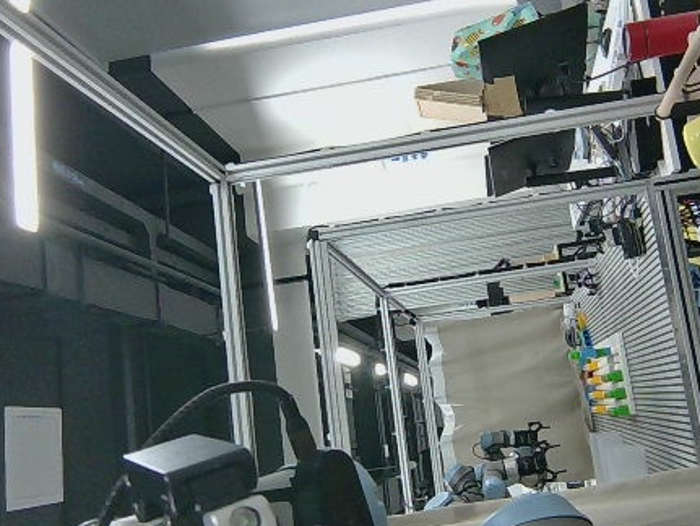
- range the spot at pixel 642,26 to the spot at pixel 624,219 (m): 1.02
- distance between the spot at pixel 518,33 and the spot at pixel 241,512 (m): 2.00
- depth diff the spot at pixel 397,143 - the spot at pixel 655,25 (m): 0.23
